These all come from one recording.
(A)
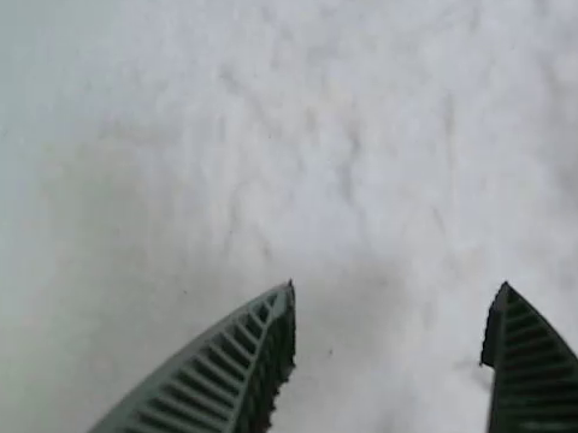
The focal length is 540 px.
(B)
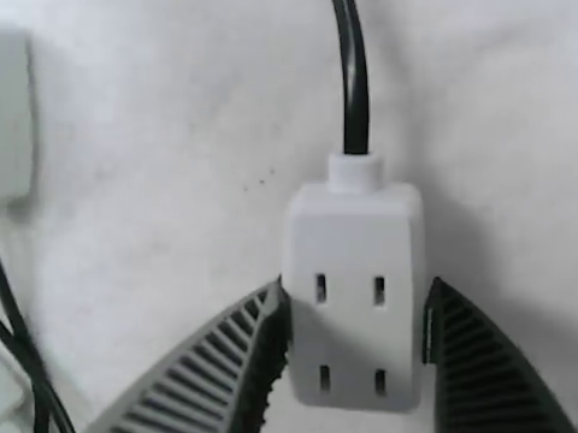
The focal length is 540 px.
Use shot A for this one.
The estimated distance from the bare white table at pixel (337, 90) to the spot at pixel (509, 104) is 56 millimetres.
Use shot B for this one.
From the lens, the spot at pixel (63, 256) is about 170 millimetres away.
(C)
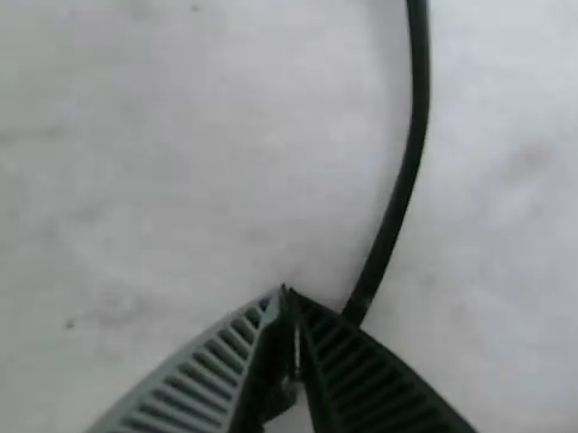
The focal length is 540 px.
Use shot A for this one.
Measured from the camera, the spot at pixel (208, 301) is 183 millimetres away.
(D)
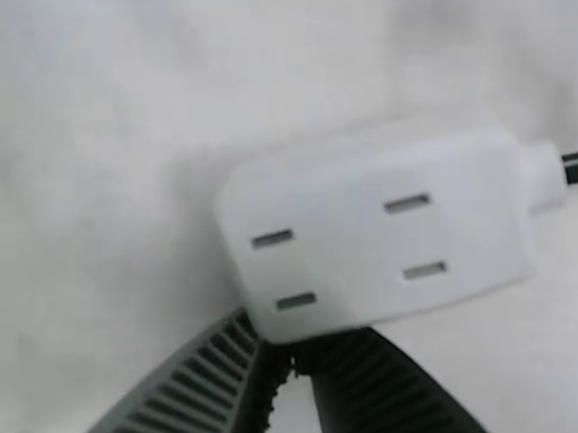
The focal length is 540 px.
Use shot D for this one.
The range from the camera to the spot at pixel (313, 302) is 108 millimetres.
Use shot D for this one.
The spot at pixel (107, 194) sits 104 millimetres from the camera.
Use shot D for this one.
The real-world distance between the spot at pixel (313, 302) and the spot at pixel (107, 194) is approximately 44 millimetres.
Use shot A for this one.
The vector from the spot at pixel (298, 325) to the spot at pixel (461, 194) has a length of 65 millimetres.
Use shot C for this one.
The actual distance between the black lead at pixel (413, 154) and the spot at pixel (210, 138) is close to 36 millimetres.
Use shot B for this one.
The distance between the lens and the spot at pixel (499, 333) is 105 millimetres.
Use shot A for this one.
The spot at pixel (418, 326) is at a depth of 161 millimetres.
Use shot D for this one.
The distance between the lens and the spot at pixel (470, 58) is 87 millimetres.
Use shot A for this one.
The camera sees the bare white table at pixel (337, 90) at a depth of 184 millimetres.
